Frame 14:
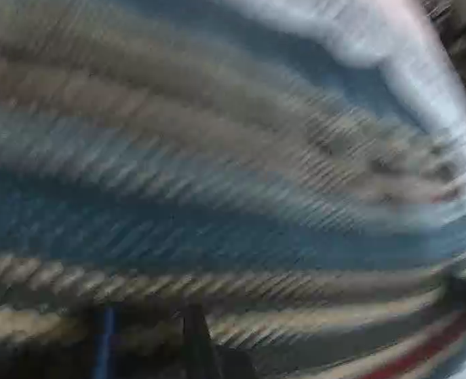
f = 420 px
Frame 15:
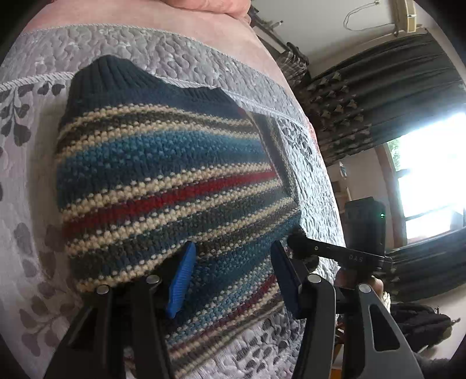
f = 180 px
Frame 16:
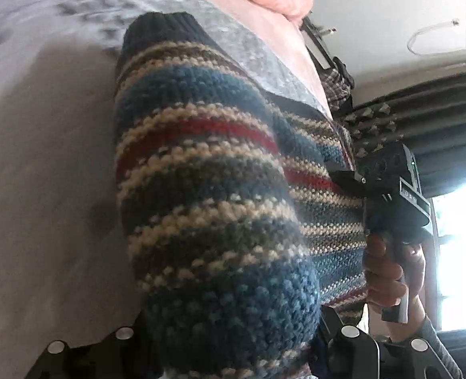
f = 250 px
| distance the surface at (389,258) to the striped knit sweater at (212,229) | 7.6 in |
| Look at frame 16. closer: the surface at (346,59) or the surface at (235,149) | the surface at (235,149) |
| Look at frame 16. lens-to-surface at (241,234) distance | 2.8 in |
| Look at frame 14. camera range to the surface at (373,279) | 9.8 in |
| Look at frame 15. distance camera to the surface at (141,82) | 4.9 in |
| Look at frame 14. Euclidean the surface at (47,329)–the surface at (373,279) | 7.8 in |
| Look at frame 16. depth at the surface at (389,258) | 7.2 in |
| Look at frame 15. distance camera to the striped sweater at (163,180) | 4.8 in |
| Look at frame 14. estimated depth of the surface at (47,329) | 4.6 in |
